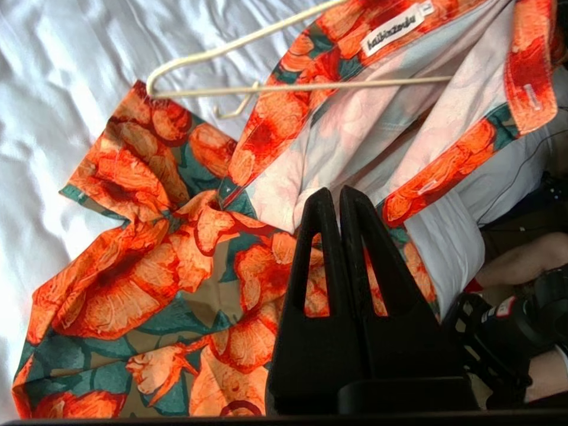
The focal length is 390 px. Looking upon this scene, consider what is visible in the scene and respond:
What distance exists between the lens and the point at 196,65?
463mm

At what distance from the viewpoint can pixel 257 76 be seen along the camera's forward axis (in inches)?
20.72

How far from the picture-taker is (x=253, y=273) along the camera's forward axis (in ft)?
1.071

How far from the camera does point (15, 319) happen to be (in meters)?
0.263

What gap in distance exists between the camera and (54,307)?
263 millimetres

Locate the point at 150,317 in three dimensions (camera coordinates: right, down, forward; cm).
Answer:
(-10.4, 8.1, 30.1)

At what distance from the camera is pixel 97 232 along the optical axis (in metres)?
0.317

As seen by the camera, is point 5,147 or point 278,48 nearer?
point 5,147

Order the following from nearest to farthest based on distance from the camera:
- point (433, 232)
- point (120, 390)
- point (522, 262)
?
point (120, 390) < point (433, 232) < point (522, 262)

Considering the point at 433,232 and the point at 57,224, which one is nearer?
the point at 57,224

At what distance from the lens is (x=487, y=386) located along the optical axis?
53.3cm

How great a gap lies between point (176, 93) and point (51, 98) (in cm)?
11.9

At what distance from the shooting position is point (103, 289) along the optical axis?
28.8cm

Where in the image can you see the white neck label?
(393,27)

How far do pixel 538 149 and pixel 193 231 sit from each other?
1.255 m

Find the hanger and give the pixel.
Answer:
(255, 89)

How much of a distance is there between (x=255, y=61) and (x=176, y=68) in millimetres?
135

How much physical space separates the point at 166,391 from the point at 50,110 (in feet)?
0.836

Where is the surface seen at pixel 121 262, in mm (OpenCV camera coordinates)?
(-124, 38, 298)
